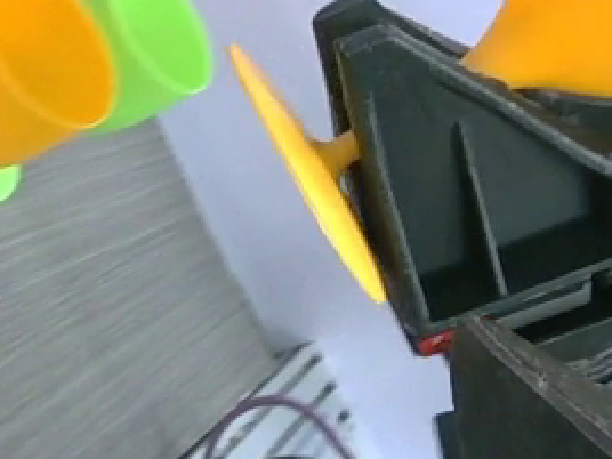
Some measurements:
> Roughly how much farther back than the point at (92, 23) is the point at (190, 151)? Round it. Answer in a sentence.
Measured from the camera, the point at (190, 151) sits behind the point at (92, 23) by 14 inches.
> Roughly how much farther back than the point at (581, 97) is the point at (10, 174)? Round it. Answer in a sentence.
Measured from the camera, the point at (10, 174) sits behind the point at (581, 97) by 14 inches.
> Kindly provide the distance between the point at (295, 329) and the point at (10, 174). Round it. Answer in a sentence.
The distance from the point at (295, 329) to the point at (10, 174) is 14 inches.
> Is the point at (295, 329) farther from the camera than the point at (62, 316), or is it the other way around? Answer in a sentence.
Between the point at (295, 329) and the point at (62, 316), the greater distance from the camera belongs to the point at (295, 329).
